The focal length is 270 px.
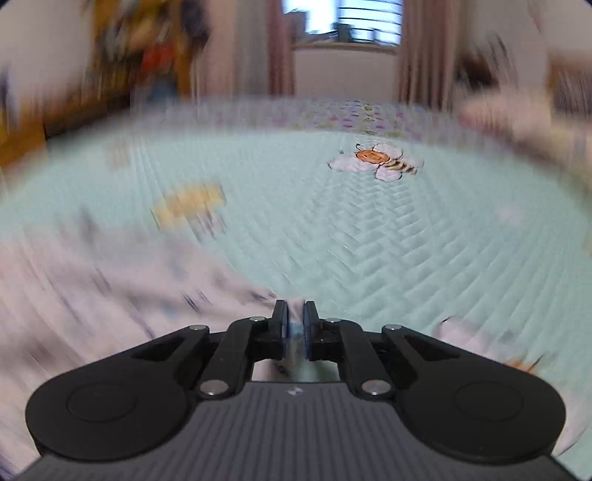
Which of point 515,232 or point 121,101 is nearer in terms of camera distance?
point 515,232

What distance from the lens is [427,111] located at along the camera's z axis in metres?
1.076

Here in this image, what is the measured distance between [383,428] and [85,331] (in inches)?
7.76

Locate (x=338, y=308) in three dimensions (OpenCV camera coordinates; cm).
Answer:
(2.8, 4.6, 18.0)

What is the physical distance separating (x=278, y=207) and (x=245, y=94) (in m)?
2.028

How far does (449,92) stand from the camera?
160.2cm

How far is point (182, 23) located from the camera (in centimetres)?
144.9

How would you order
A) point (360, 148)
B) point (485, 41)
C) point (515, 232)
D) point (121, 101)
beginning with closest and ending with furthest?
1. point (515, 232)
2. point (360, 148)
3. point (485, 41)
4. point (121, 101)

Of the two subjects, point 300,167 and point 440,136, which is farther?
point 440,136

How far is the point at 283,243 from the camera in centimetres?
23.9

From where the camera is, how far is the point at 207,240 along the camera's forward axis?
9.33 inches

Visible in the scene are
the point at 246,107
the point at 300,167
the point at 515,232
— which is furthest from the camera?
the point at 246,107

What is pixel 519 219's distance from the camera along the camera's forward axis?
28.1 centimetres

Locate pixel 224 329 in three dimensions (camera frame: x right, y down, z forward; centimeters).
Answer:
(-4.2, 5.3, 15.3)

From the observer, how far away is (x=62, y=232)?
24.4 cm

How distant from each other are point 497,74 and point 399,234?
2156 millimetres

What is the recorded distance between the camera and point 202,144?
518 mm

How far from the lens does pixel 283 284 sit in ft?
0.648

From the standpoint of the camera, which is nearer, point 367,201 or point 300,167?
point 367,201

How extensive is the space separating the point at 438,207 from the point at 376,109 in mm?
826

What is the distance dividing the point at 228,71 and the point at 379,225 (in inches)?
83.73

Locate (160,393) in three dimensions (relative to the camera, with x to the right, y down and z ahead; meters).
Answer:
(-0.030, 0.034, 0.049)

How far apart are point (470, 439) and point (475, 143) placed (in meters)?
0.815
